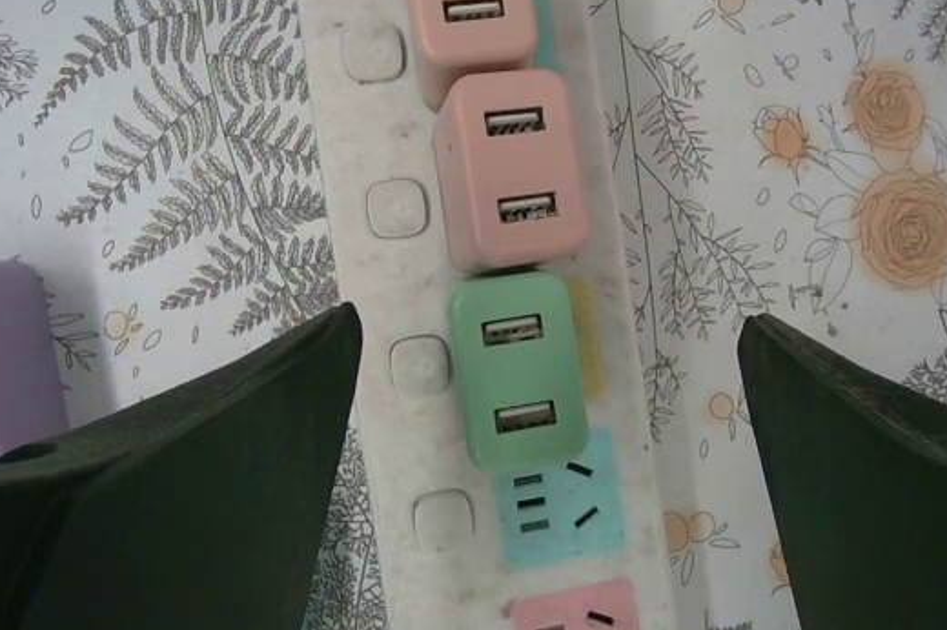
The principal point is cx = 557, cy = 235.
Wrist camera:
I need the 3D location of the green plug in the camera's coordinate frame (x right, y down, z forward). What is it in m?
(-0.008, 0.027, 0.147)

